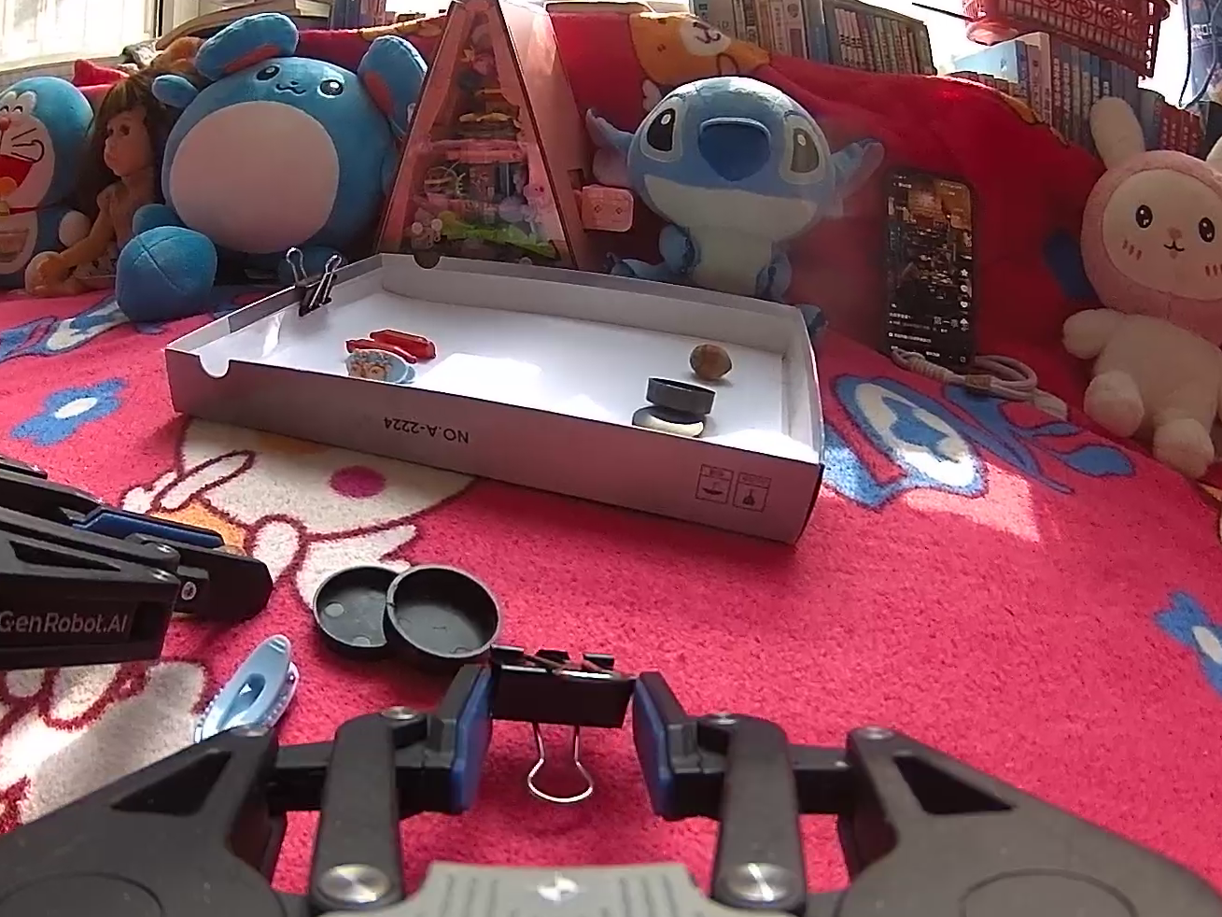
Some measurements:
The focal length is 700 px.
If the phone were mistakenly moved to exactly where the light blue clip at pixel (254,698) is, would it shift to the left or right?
Left
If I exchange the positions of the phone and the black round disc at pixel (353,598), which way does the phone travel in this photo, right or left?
Left
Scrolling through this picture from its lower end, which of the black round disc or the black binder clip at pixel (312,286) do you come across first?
The black round disc
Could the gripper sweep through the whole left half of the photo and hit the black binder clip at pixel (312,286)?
Yes
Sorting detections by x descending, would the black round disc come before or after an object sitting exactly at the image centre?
After
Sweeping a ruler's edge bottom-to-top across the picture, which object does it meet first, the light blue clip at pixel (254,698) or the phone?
The light blue clip
